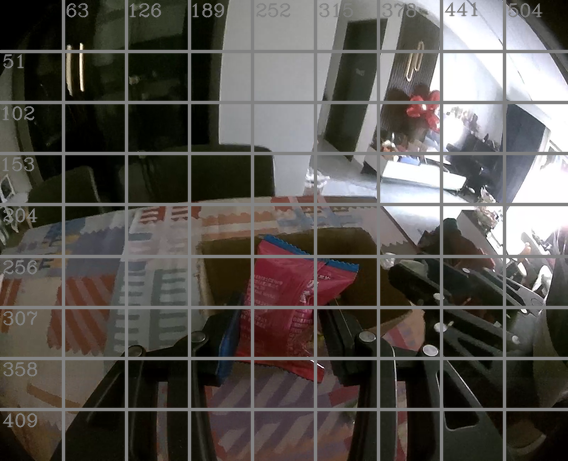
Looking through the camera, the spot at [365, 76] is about 2065 millimetres away.
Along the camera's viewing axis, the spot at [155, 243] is 432 millimetres out.
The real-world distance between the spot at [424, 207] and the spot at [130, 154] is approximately 2939 millimetres.
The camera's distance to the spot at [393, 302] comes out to 256 millimetres.
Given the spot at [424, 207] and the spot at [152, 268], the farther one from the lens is the spot at [424, 207].
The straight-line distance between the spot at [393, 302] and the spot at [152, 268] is 434 millimetres.
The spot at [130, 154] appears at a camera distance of 1104 millimetres.
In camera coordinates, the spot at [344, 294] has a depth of 378 millimetres.
